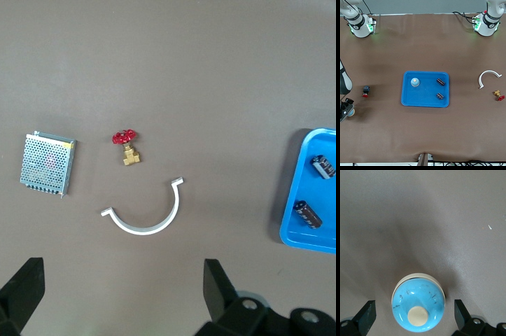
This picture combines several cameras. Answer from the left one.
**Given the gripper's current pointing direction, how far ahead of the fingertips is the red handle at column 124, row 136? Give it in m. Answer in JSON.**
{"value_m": 0.409}

